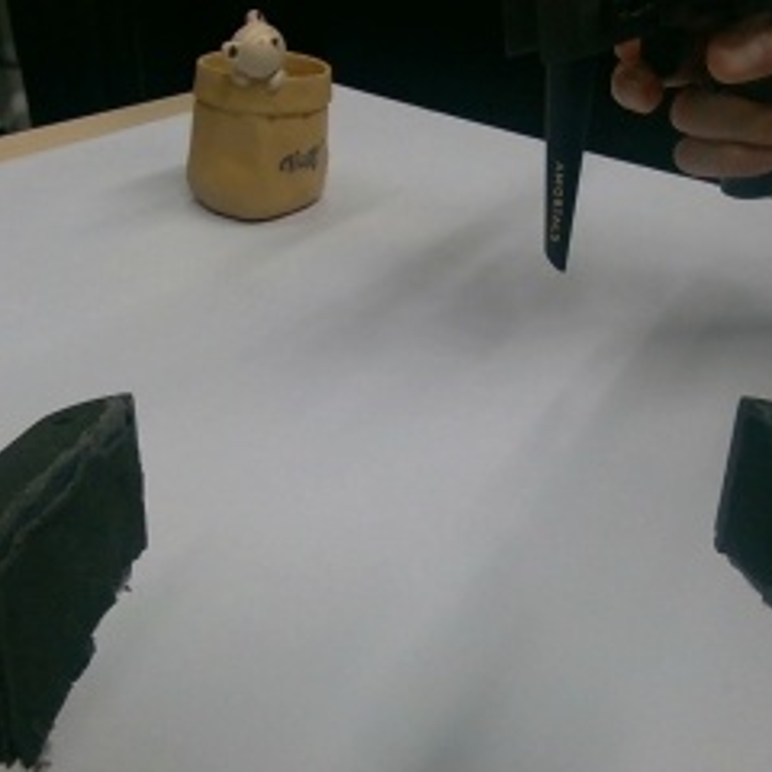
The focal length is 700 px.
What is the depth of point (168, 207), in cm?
40.7
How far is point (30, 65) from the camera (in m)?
1.788
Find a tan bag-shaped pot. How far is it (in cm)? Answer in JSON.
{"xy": [258, 130], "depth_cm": 37.2}
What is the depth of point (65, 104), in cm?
197.4
